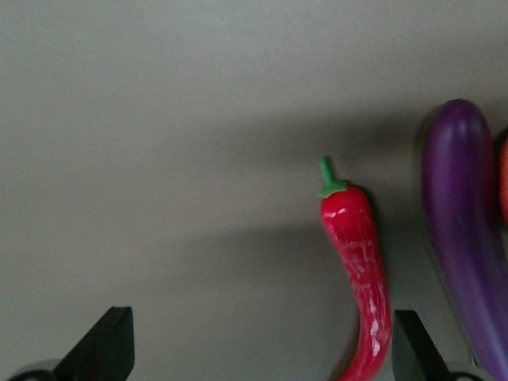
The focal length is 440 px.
> Were the purple eggplant exchanged with an item placed at the very middle of the picture, in which direction, left or right, would the item be carried?
(a) left
(b) right
(b) right
> After a left-right flip of the image, is the red chili pepper at (348,220) to the right or left of the purple eggplant?
(a) left
(b) right
(b) right
